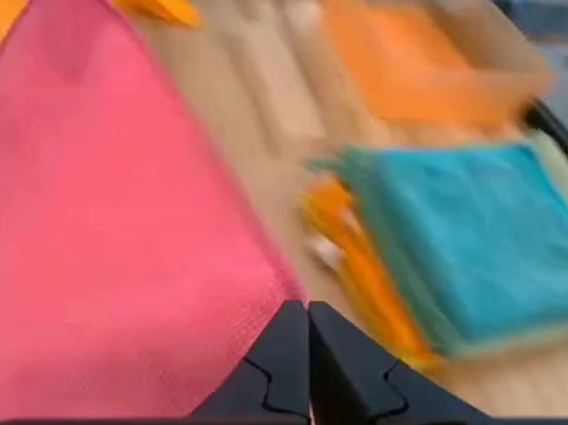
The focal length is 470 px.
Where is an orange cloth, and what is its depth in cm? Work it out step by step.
Location: (332, 219)
Edges: (345, 290), (383, 270)
Apparent size = sqrt((383 - 345)^2 + (290 - 270)^2) = 43 px
Actual size: about 3.0 cm
Depth = focal length * actual size / apparent size = 470 * 3.0 / 43 = 32.8 cm
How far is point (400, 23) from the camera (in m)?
0.61
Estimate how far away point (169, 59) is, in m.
0.46
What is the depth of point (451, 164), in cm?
35.7
